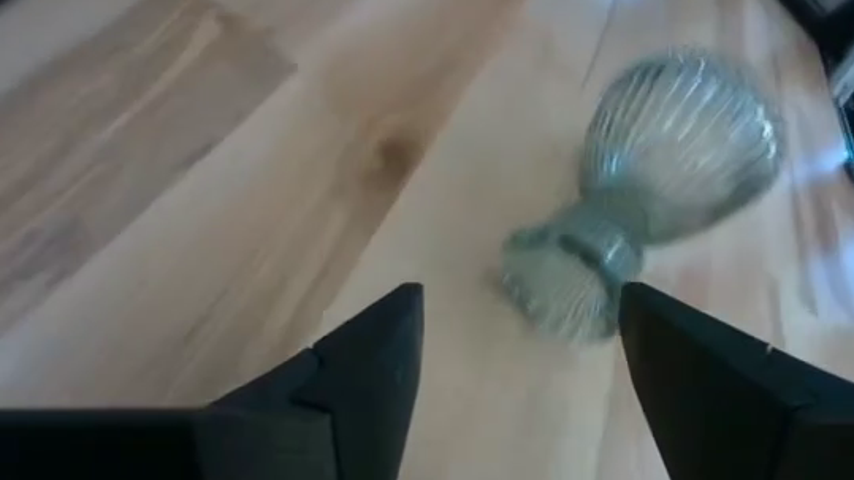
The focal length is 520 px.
Along the tool's pointing axis, how far past the tip is the translucent grey-green candle stick holder at (682, 160) in cm? Digits only.
Answer:
6.1
Operator check: the translucent grey-green candle stick holder at (682, 160) left or right of TCP?
Answer:
right
In the camera's picture, would you move the gripper up or down to point at the translucent grey-green candle stick holder at (682, 160)?
Answer:
up
